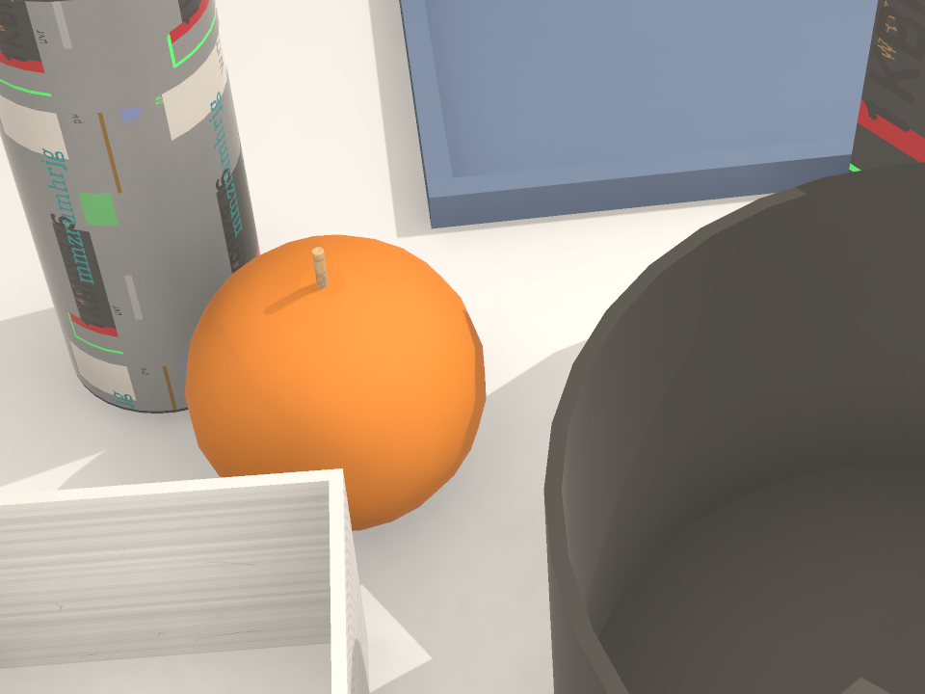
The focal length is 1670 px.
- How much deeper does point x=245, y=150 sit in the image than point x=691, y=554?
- 0.110 meters
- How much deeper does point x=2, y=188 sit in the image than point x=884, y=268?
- 0.134 meters
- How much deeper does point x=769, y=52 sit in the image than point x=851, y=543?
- 0.127 meters
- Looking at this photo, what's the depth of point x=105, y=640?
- 0.368 meters
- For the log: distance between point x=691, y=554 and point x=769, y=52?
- 0.193 meters
